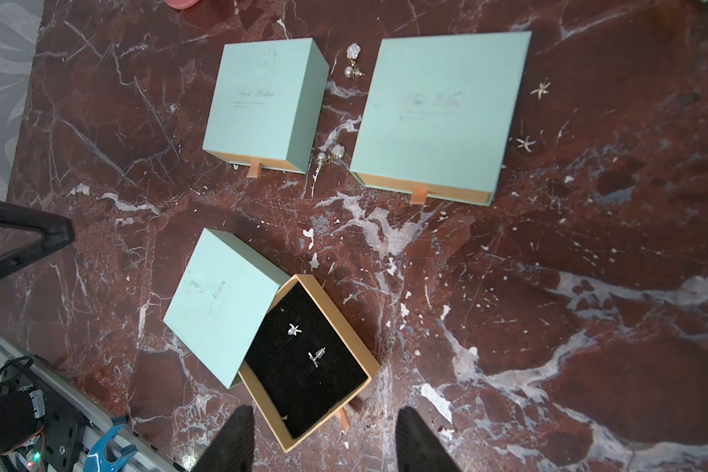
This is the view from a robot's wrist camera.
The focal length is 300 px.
* **the box near (444, 87) in-plane TCP correction:** 76 mm right, 89 mm up
* **lateral gap from the gripper to the marble near (553, 318):** 144 mm right
* **jaw tips to the box near (444, 87) forward along the approach axis:** 149 mm
